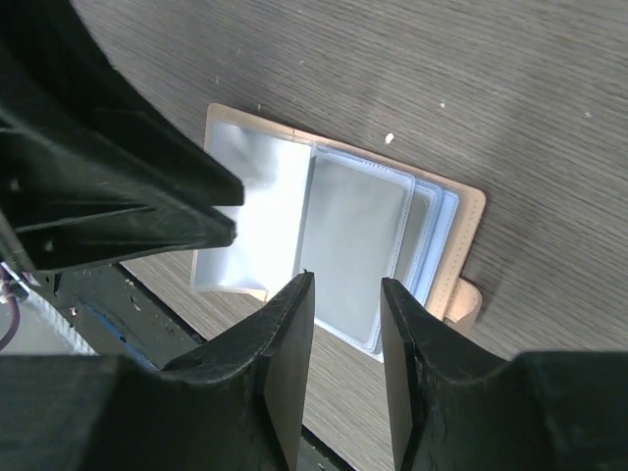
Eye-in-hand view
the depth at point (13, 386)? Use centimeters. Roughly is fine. approx. 3 centimeters
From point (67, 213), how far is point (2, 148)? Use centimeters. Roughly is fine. approx. 3 centimeters
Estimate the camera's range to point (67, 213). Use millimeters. approx. 174 millimeters
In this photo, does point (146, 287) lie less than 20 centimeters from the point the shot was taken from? no
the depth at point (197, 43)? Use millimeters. approx. 252 millimeters
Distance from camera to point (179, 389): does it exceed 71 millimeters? no
